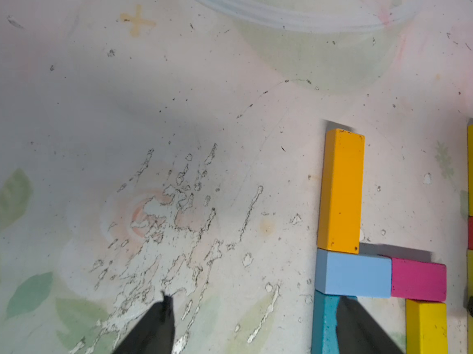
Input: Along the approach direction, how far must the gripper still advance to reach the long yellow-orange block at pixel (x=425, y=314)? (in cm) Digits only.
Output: 7.8
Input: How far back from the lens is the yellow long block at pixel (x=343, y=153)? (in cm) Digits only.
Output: 21.9
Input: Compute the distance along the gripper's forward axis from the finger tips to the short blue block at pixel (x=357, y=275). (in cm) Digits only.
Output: 8.1
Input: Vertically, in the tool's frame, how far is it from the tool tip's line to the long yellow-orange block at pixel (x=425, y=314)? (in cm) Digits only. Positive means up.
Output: -13.1
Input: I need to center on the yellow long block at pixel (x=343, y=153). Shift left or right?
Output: right
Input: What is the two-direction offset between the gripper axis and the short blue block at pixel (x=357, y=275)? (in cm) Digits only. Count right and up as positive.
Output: 7.6, -9.0
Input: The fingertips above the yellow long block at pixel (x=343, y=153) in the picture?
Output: no
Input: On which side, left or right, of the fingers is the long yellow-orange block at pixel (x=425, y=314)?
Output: right
